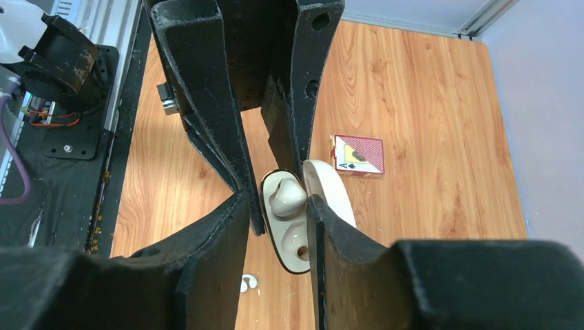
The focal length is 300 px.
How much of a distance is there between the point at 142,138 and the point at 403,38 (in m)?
0.552

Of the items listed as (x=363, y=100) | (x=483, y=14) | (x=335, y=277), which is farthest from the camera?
(x=483, y=14)

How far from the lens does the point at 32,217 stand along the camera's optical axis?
1.323 ft

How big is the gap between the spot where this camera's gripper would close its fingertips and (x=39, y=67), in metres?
0.344

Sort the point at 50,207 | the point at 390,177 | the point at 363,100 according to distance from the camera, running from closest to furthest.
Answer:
the point at 50,207 → the point at 390,177 → the point at 363,100

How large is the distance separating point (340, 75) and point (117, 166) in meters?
0.419

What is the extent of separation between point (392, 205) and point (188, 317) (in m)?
0.491

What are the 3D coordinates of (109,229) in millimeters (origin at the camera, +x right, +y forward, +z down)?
(-260, 424, 97)

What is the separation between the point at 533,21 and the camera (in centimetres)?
56.7

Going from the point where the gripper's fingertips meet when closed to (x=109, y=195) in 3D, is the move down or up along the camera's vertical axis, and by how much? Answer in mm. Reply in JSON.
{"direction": "down", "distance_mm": 30}

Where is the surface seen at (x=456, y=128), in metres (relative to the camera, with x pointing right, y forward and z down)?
(0.334, 0.584, -0.070)

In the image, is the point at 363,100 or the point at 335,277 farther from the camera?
the point at 363,100

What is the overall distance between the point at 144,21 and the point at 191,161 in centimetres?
28.4

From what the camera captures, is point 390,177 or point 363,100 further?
point 363,100

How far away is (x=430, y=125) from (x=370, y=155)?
6.46 inches

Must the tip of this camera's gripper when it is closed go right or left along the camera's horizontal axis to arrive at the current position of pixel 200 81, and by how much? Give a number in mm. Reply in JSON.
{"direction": "left", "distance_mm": 28}

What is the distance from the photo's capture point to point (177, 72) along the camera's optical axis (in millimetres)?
108

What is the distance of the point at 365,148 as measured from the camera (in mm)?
509

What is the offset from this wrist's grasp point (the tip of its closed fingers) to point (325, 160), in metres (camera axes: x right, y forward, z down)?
(0.069, 0.362, -0.023)

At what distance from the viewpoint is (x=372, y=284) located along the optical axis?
4.8 centimetres

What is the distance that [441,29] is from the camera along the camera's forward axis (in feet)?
2.269

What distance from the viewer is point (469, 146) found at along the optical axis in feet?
1.890

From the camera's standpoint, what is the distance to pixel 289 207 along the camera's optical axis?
143 mm

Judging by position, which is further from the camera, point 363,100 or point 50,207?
point 363,100

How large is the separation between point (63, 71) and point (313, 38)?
0.359m

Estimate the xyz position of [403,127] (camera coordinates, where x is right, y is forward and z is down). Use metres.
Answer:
(0.218, 0.561, -0.068)

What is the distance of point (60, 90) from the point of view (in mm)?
362
